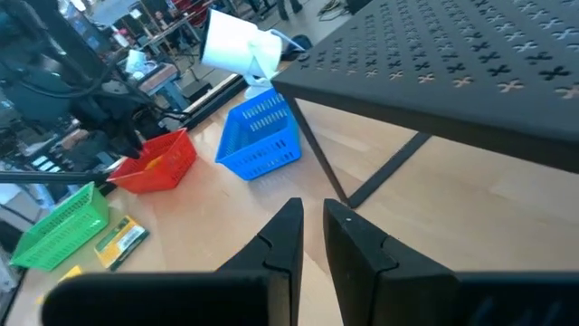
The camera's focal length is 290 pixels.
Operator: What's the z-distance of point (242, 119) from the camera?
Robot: 50.3 cm
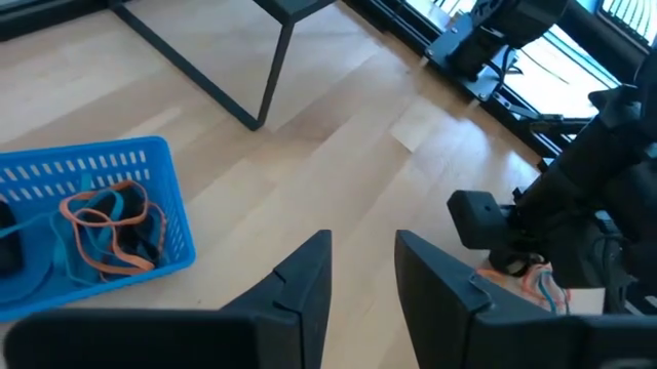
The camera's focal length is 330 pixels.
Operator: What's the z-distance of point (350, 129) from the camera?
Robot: 42.7 cm
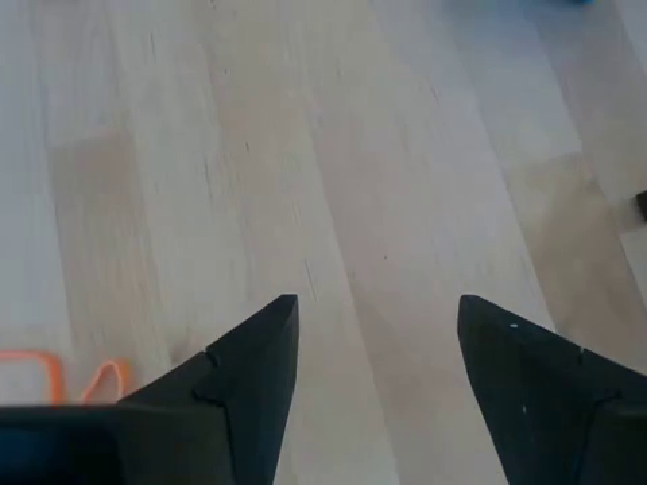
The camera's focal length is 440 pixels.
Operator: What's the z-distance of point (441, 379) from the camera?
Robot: 20.9 cm
